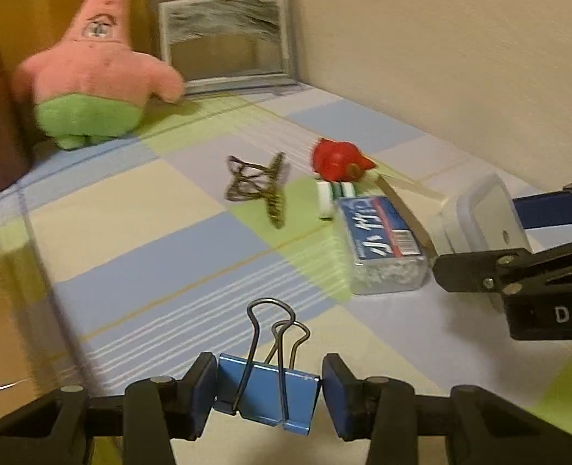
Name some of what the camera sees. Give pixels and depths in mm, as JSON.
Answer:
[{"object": "blue binder clip", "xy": [269, 400], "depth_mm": 130}]

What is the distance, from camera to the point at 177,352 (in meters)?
0.250

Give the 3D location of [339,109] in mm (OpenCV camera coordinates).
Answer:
(76, -173, 557)

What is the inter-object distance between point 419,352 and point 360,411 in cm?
16.5

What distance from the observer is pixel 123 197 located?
398mm

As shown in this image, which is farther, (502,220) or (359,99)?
(359,99)

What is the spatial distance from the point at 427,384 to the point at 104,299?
0.777ft

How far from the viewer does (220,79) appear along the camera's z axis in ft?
1.966

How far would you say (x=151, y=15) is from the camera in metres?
0.546

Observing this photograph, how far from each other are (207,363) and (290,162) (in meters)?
0.335

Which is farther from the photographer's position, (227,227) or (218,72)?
(218,72)

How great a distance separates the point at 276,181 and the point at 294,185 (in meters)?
0.022

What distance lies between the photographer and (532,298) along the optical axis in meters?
0.113

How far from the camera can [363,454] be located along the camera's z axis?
0.194 metres

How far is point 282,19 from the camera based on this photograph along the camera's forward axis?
1.877 ft

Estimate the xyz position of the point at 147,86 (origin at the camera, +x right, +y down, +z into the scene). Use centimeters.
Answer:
(-18.0, -19.5, 49.7)

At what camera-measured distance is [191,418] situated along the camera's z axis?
0.098 metres

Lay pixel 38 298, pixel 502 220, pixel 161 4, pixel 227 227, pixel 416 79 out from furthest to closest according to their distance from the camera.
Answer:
pixel 161 4 > pixel 416 79 > pixel 227 227 > pixel 38 298 > pixel 502 220
